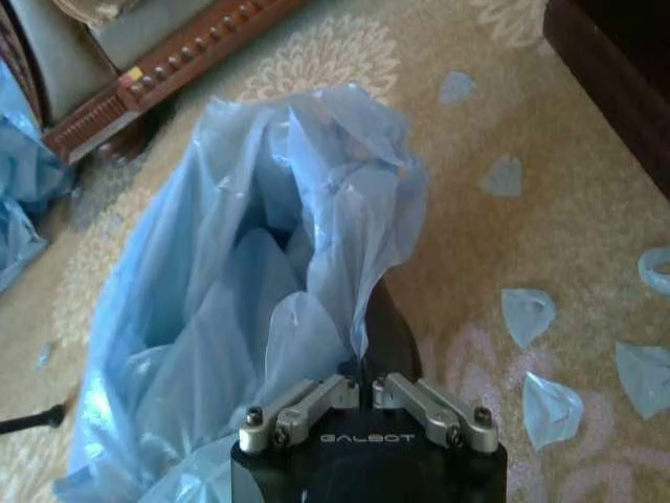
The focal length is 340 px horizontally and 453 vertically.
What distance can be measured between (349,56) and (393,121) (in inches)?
21.54

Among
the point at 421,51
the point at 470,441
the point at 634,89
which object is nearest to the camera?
the point at 470,441

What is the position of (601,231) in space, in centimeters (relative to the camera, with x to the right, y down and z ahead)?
(32.5, -2.4, 41.7)

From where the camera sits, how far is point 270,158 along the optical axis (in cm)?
27.6

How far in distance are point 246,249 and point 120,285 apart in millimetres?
99

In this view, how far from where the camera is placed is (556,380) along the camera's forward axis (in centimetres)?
37.6

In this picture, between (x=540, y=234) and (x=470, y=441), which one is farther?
(x=540, y=234)

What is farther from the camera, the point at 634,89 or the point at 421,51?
the point at 421,51

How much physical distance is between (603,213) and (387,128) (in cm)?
33.1

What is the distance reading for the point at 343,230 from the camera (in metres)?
0.220

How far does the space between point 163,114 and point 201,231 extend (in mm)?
914

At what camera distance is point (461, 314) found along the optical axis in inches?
17.52

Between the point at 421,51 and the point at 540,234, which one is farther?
the point at 421,51

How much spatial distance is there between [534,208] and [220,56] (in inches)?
29.25

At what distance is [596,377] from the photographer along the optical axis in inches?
14.31

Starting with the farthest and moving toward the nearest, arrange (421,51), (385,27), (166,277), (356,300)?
(385,27) → (421,51) → (166,277) → (356,300)

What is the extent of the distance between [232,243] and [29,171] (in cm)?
109.8

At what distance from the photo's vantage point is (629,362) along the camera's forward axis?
35.7cm

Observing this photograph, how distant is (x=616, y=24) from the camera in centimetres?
42.9

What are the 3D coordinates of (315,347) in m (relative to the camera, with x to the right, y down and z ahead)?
(-0.014, 0.041, 0.206)

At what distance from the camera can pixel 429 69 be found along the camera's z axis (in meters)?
0.645

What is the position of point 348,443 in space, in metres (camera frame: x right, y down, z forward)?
(0.003, 0.049, 0.120)

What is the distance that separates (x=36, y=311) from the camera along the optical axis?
33.75 inches
